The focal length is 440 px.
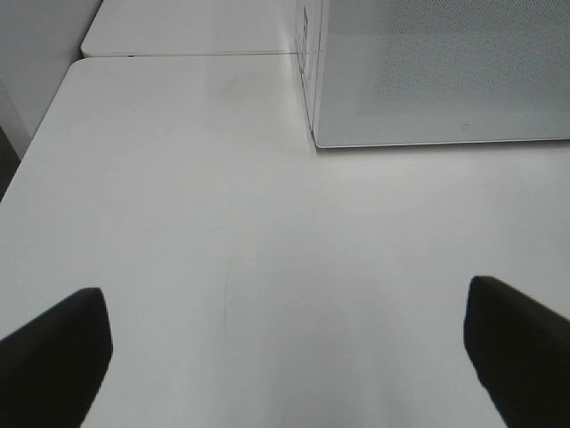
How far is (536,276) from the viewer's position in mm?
429

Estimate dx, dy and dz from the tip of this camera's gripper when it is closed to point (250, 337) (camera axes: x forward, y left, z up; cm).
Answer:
(26.1, 2.8, -9.2)

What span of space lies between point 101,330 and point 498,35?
46.5 centimetres

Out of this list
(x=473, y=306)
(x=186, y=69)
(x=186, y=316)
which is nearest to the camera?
(x=473, y=306)

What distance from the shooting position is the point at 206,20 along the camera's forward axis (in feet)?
2.581

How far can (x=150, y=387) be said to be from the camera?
0.353 metres

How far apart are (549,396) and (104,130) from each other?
579 mm

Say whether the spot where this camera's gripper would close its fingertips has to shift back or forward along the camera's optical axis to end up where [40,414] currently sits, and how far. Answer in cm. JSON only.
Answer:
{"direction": "back", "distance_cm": 3.2}

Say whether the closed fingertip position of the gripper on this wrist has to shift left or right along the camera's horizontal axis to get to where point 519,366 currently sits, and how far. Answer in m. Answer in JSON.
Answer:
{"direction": "right", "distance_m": 0.052}

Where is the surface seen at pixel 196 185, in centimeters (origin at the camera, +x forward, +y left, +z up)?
(50.8, 10.1, 1.0)

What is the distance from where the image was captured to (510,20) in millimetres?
435

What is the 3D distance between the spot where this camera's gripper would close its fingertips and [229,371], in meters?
0.270

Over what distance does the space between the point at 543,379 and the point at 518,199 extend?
1.519ft

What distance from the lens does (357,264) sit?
0.436m

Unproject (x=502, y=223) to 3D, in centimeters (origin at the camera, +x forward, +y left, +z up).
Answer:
(47.4, -23.5, -3.1)

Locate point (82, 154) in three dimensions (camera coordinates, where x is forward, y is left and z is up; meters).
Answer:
(0.544, 0.247, 0.049)

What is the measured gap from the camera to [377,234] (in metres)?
0.462

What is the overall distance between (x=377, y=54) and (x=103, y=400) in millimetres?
398

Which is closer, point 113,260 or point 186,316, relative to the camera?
point 186,316

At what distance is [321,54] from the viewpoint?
0.452m

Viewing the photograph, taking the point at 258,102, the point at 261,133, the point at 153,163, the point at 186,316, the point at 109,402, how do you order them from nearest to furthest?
the point at 109,402
the point at 186,316
the point at 153,163
the point at 261,133
the point at 258,102

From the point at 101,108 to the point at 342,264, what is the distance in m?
0.400

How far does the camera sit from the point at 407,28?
0.432 m

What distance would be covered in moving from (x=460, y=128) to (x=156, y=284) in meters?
0.390

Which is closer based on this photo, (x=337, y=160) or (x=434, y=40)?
(x=434, y=40)

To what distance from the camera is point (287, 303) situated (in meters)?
0.405
